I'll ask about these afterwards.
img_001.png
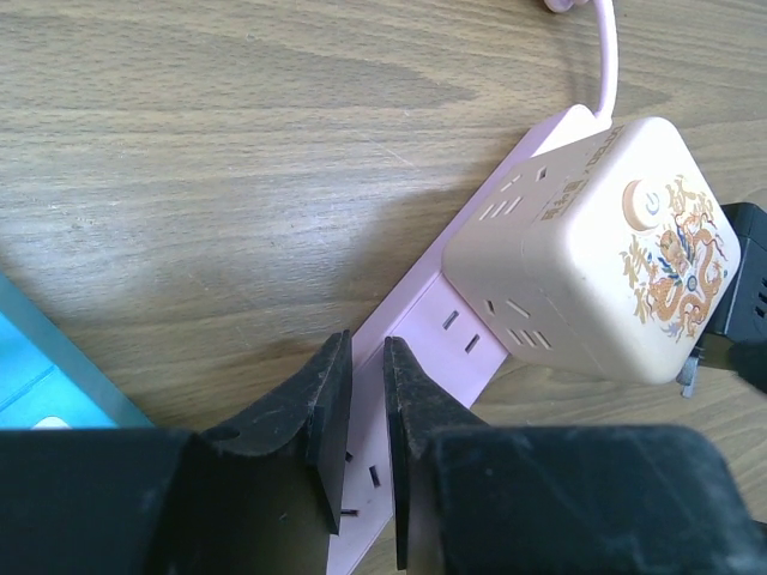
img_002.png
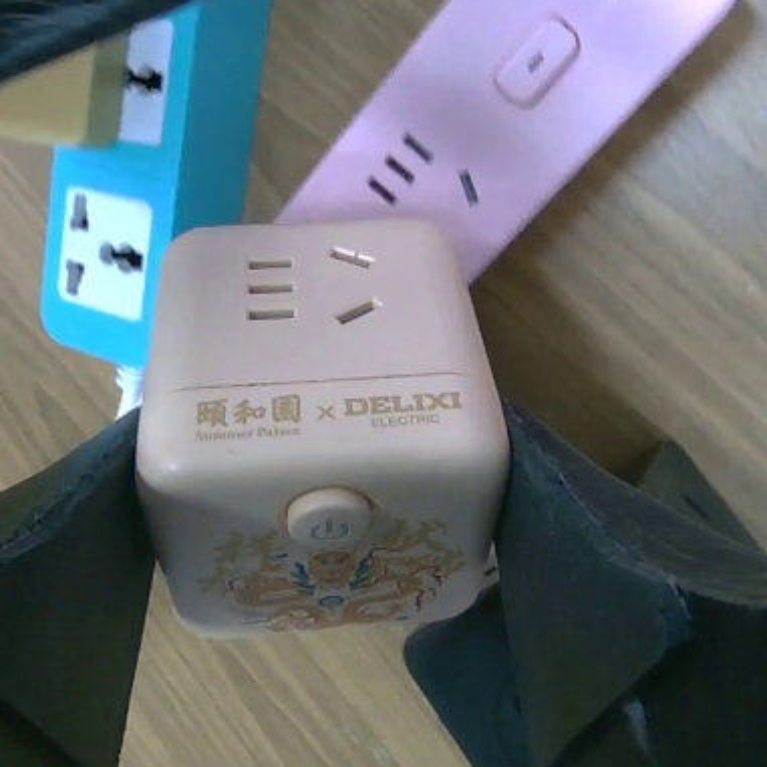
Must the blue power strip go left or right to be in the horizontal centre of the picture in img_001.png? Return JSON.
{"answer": "right"}
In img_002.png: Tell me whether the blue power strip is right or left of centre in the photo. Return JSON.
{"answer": "left"}
